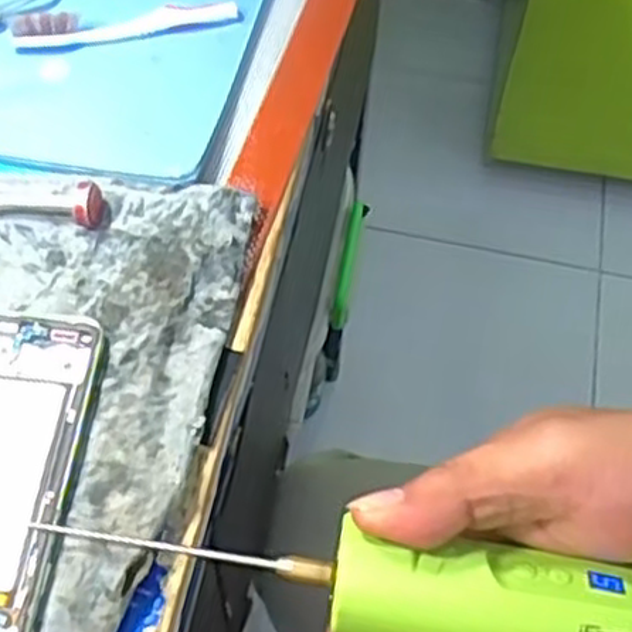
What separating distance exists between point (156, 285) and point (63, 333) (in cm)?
4.1

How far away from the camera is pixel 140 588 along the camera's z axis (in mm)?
308

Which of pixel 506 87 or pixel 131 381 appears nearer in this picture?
pixel 131 381

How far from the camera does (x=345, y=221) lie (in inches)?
28.01

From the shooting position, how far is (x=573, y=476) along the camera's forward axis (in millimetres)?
277

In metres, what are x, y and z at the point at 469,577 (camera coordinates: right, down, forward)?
(0.044, 0.075, 0.283)

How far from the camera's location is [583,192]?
1.435 metres

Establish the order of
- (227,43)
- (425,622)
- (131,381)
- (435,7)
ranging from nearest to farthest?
(425,622) < (131,381) < (227,43) < (435,7)

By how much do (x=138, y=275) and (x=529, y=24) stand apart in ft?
3.052

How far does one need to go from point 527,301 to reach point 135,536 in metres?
1.195

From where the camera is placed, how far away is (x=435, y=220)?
1399 mm

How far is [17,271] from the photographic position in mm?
359

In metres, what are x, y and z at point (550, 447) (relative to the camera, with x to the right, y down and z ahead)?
(0.067, 0.037, 0.280)

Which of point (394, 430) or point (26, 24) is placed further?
point (394, 430)

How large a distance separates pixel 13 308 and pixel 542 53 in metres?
0.985

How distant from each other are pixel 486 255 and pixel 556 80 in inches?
11.23

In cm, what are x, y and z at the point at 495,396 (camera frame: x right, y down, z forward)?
(27.9, 12.3, 152.1)

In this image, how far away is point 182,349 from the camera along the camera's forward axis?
350 mm

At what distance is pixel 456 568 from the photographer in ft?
0.930

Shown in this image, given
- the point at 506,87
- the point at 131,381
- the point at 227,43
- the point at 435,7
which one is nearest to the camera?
the point at 131,381

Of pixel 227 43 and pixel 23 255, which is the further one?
pixel 227 43

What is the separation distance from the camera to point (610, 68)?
1.209 meters

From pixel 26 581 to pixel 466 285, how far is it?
1.181 m
